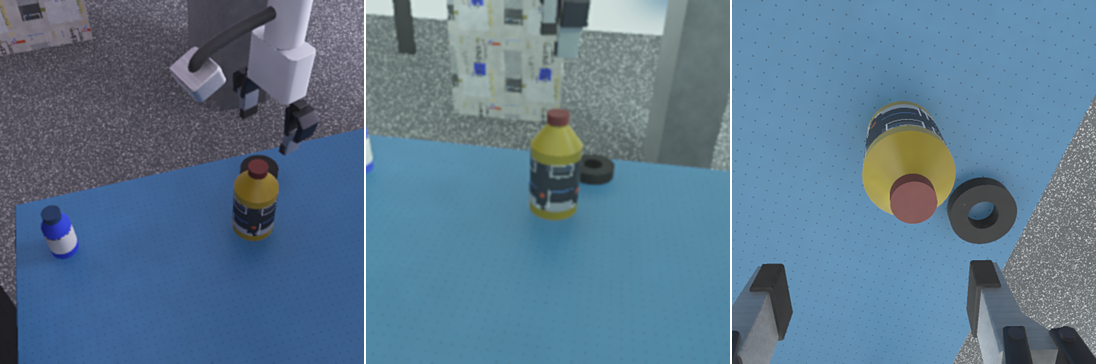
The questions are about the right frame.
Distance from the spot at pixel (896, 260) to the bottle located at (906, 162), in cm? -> 20.5 cm.
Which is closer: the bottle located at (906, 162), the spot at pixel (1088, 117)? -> The bottle located at (906, 162).
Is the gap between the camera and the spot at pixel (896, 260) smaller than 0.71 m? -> Yep.
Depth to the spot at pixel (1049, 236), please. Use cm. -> 130.3 cm.
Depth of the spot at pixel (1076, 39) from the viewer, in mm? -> 343 mm.
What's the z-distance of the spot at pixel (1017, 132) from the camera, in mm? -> 375 mm.
